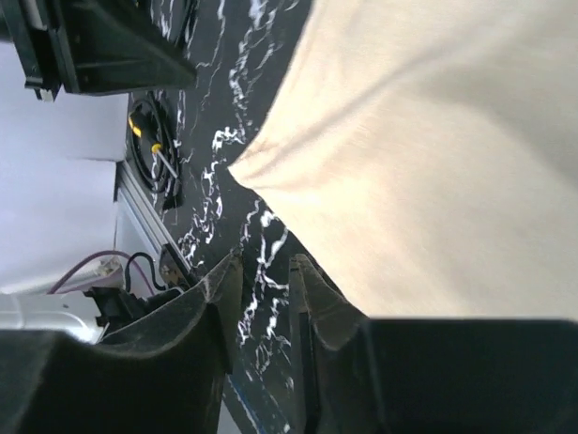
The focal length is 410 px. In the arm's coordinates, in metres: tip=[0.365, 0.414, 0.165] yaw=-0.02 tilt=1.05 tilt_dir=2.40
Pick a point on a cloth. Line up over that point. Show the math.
Cloth: at (461, 157)
Spot straight below the gripper: (463, 203)
Offset right in the picture: about -0.005 m
Offset up in the picture: about 0.026 m
Picture right, in the arm's axes = (cos(yaw), sin(yaw)) = (cos(-0.02), sin(-0.02)) = (1.000, -0.020)
Picture up, in the arm's axes = (-sin(yaw), cos(yaw)) = (0.020, 1.000)
Move = offset right * picture right + offset up * picture up = -0.005 * (1.000, -0.020) + 0.026 * (0.020, 1.000) = (-0.004, 0.026) m
New position = tip + move = (0.365, 0.414) + (-0.004, 0.026) = (0.361, 0.440) m
Length of the move = sqrt((-0.004)^2 + 0.026^2) = 0.026 m
Lined up already (within 0.02 m)? 0.026 >= 0.02, so no
